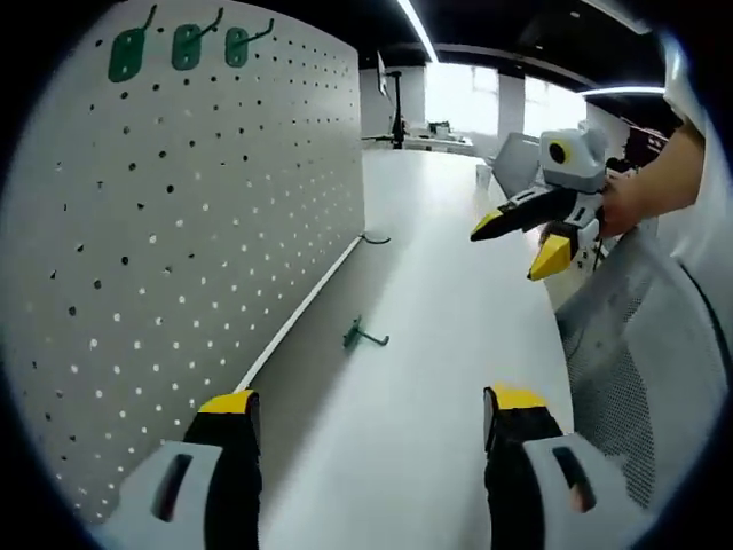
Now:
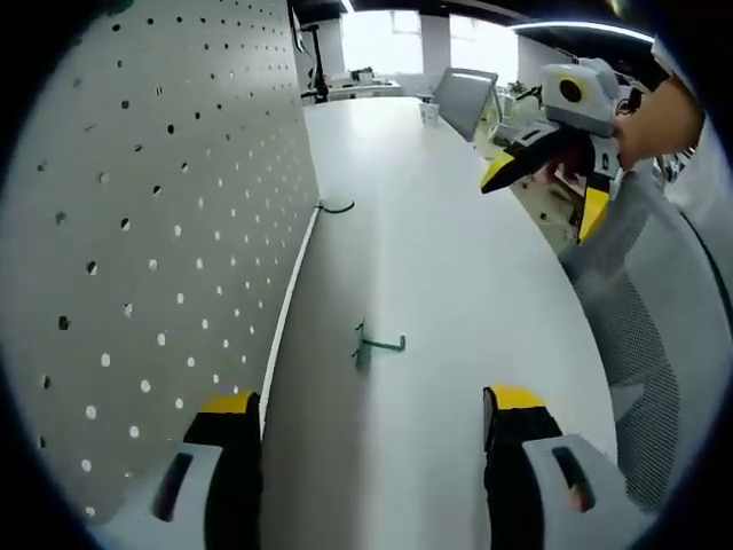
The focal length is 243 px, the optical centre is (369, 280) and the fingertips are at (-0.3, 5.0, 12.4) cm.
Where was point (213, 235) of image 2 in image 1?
[257, 234]
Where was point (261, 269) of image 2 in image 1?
[289, 273]
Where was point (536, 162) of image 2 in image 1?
[527, 220]
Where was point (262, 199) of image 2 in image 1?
[312, 216]
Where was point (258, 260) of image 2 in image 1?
[287, 265]
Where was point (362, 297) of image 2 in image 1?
[368, 303]
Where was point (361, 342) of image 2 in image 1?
[354, 330]
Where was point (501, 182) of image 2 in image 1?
[489, 233]
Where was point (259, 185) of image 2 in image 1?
[312, 204]
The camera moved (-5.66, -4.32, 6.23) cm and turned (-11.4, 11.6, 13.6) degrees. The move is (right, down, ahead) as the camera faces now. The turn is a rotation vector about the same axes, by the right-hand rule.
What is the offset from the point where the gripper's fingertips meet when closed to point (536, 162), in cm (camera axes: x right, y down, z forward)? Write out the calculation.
In image 1: (527, 220)
Lens distortion: too large to triangulate
Depth ≈ 16.9 cm
Right of the camera ≈ 15.8 cm
Down from the camera ≈ -11.2 cm
From the fingertips = (right, down, depth) - fingertips = (15.8, -11.2, 16.9) - (-0.3, 5.0, 12.4) = (16.1, -16.2, 4.5) cm
If I closed now, would that point be between the fingertips? no
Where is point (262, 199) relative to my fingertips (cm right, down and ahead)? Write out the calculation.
In image 1: (312, 216)
Lens distortion: too large to triangulate
Depth ≈ 19.5 cm
Right of the camera ≈ -9.6 cm
Down from the camera ≈ -7.2 cm
From the fingertips = (right, down, depth) - fingertips = (-9.6, -7.2, 19.5) - (-0.3, 5.0, 12.4) = (-9.3, -12.2, 7.1) cm
If I closed now, would that point be between the fingertips? no
